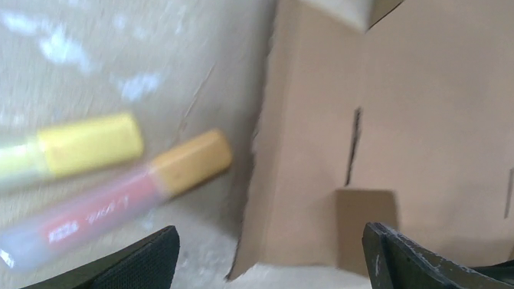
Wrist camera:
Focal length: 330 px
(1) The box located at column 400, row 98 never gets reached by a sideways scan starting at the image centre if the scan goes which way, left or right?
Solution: left
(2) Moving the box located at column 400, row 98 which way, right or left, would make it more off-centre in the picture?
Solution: right
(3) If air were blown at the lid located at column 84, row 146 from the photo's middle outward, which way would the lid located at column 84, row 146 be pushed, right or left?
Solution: left
